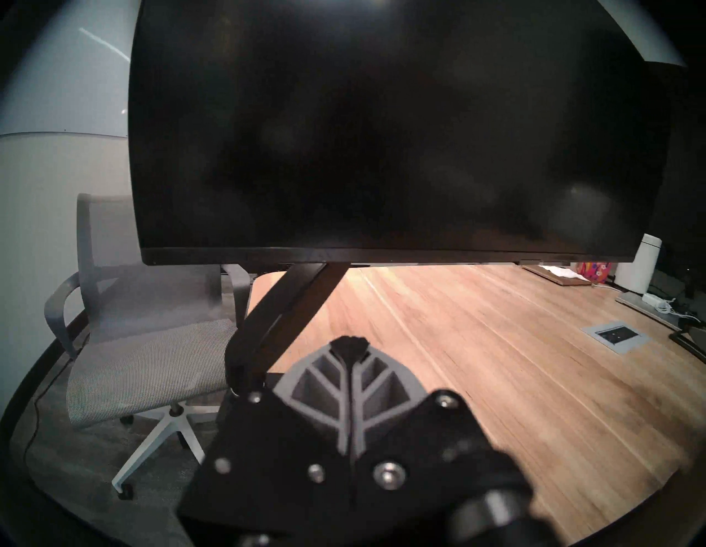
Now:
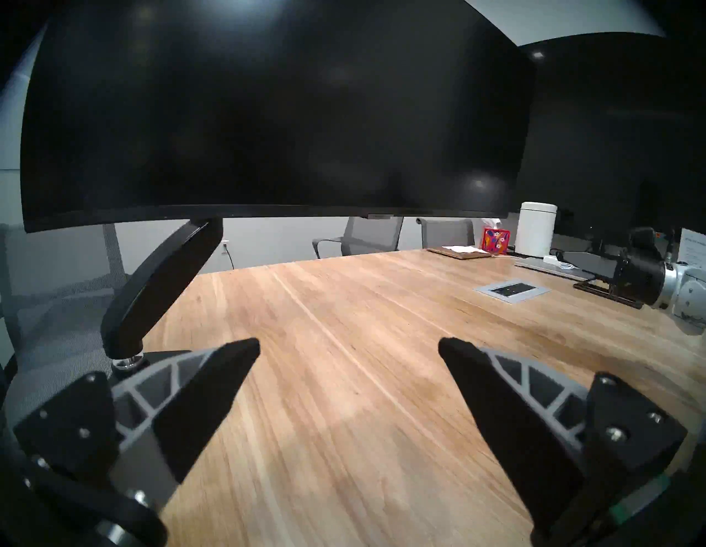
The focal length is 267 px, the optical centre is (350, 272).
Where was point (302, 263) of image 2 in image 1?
[395, 270]
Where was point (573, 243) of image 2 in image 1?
[670, 283]
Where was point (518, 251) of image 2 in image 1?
[617, 282]
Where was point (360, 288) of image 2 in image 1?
[461, 313]
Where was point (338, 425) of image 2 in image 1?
hidden
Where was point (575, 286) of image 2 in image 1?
[670, 336]
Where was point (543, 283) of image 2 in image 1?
[643, 328]
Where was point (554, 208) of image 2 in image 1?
[659, 241]
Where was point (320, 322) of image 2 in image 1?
[428, 354]
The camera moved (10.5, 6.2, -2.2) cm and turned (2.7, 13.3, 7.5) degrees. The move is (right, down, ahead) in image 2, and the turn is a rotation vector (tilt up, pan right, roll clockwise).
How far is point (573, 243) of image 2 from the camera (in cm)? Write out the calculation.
Match in image 1: (670, 283)
Lens distortion: too large to triangulate
Depth ≈ 116.0 cm
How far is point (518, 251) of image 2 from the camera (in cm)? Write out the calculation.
Match in image 1: (617, 282)
Lens distortion: too large to triangulate
Depth ≈ 123.4 cm
